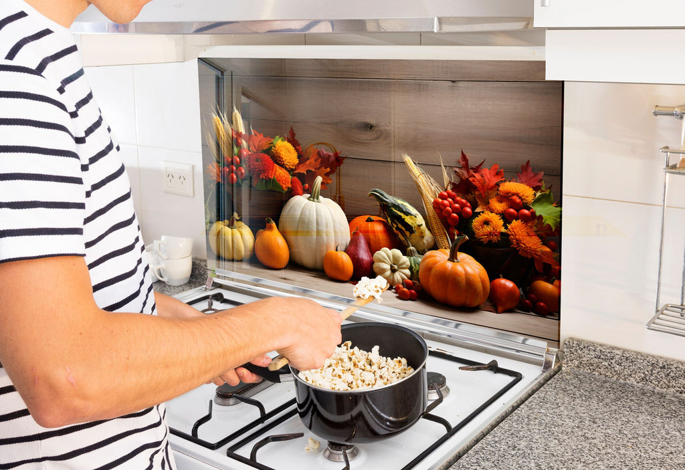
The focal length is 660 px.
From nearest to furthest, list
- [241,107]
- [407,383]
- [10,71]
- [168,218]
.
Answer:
1. [10,71]
2. [407,383]
3. [241,107]
4. [168,218]

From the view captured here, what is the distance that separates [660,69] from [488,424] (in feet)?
1.85

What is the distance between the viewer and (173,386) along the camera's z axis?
20.8 inches

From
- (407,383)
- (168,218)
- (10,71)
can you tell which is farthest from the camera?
(168,218)

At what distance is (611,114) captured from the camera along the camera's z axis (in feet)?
3.45

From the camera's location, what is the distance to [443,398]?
1074mm

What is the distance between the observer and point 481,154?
118 centimetres

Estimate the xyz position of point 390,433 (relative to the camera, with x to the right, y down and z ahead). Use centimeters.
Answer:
(7, 28, 92)

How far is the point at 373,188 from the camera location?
1.31 m

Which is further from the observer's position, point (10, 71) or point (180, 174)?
point (180, 174)

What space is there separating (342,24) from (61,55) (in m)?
0.39

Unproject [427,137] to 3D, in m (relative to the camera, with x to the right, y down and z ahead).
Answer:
(0.16, -0.18, 1.23)

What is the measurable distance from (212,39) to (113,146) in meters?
0.96

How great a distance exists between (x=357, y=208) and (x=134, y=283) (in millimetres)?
754

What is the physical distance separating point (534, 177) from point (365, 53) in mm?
403

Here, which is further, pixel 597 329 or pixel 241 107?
pixel 241 107

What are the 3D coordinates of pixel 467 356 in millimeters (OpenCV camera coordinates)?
(235, 230, 1238)

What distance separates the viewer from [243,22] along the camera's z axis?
2.99ft

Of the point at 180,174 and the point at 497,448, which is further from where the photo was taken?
the point at 180,174

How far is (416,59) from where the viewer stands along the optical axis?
121cm

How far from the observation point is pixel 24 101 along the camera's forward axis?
459 mm

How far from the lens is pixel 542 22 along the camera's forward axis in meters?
0.72

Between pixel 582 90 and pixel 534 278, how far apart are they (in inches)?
13.2
